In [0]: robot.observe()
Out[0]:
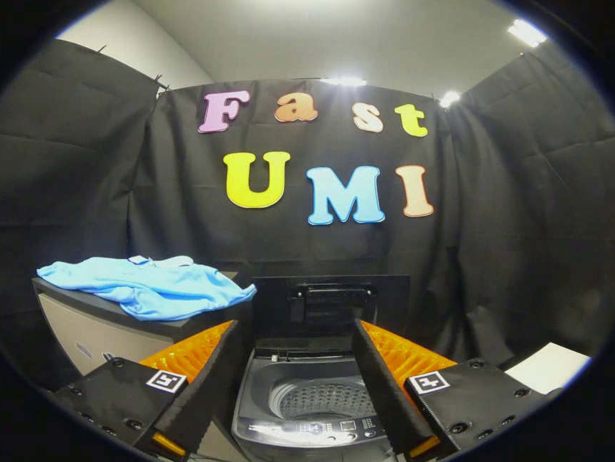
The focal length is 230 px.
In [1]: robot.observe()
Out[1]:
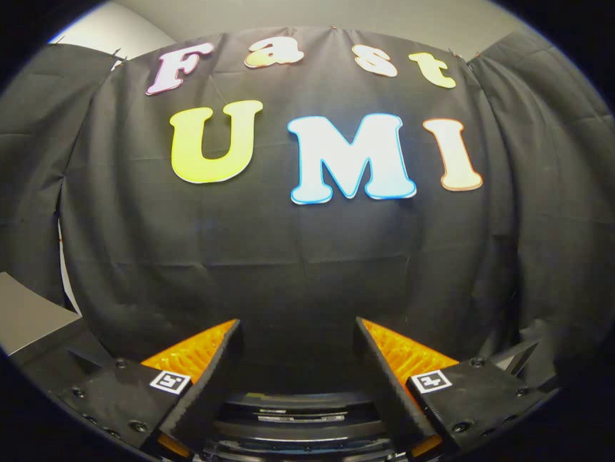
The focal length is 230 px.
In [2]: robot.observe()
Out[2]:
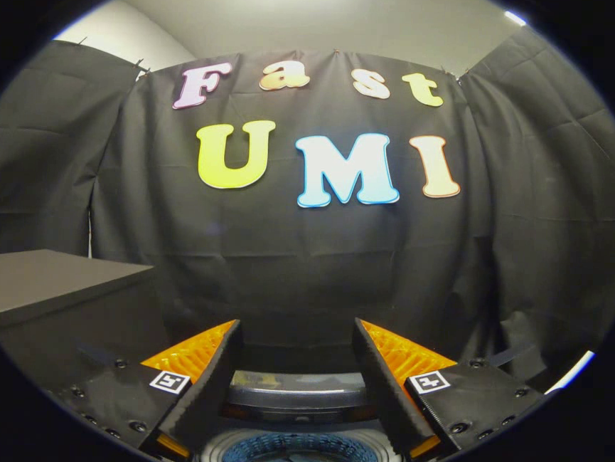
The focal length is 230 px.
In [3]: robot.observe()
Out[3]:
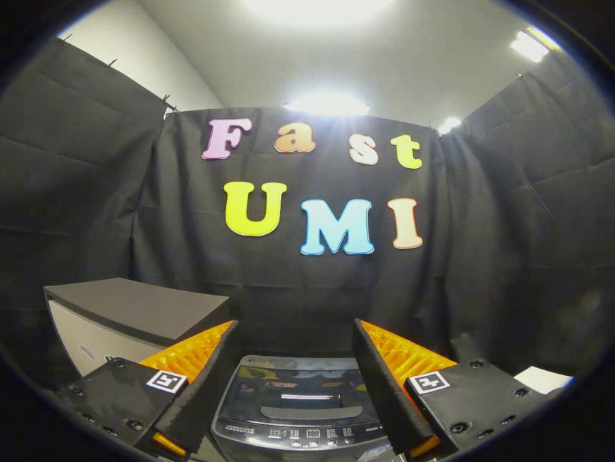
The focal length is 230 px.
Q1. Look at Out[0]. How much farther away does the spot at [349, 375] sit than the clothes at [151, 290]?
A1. The spot at [349, 375] sits 162 mm further back.

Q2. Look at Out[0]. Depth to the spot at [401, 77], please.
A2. It's roughly 2193 mm from the lens.

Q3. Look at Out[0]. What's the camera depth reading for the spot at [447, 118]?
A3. 1126 mm or so.

